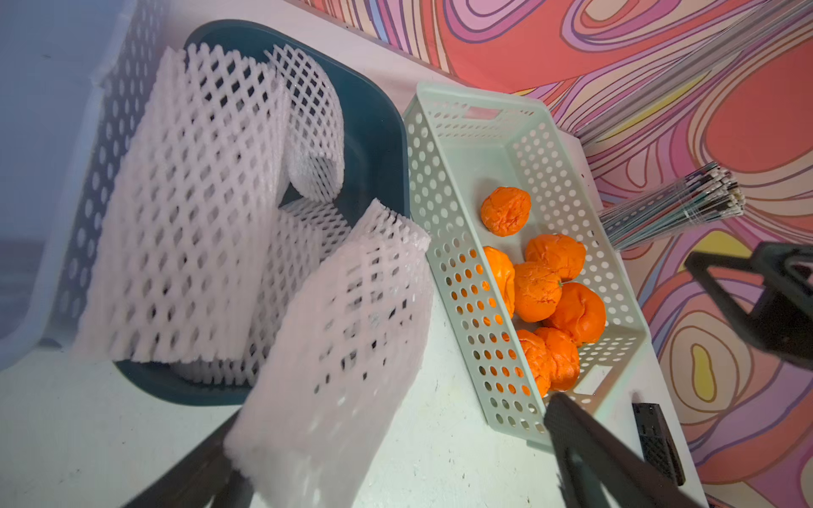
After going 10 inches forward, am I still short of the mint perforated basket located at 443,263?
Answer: Nope.
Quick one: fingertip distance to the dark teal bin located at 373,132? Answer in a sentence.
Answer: From the fingertips, the distance to the dark teal bin located at 373,132 comes to 9.9 inches.
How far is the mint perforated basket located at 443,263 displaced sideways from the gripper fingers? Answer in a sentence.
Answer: The lateral offset of the mint perforated basket located at 443,263 from the gripper fingertips is 1.4 inches to the right.
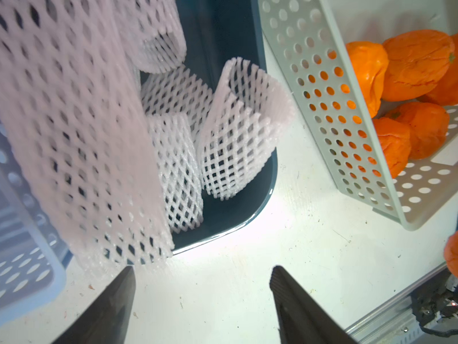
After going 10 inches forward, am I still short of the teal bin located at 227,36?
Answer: Nope.
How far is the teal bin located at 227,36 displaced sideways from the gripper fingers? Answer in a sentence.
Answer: The lateral offset of the teal bin located at 227,36 from the gripper fingertips is 0.8 inches to the right.
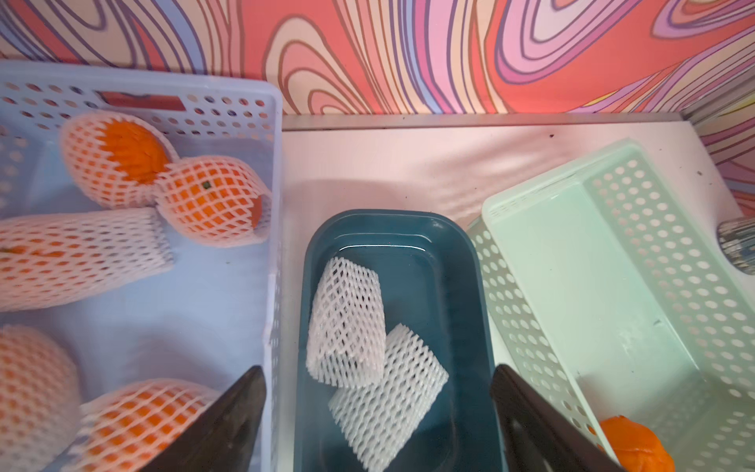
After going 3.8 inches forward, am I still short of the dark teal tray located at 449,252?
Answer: Yep.
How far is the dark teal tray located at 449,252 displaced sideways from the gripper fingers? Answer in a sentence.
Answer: The lateral offset of the dark teal tray located at 449,252 from the gripper fingertips is 3.0 inches to the right.
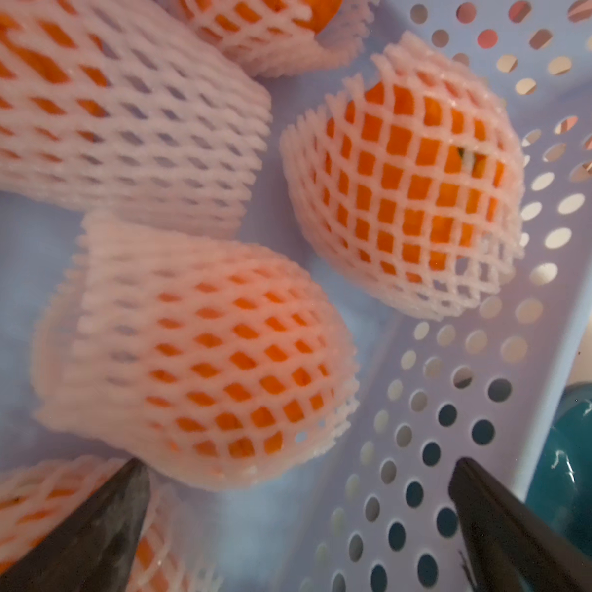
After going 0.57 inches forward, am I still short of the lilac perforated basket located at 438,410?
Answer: Yep.
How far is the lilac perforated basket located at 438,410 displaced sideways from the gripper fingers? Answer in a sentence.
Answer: The lateral offset of the lilac perforated basket located at 438,410 from the gripper fingertips is 2.1 inches to the right.
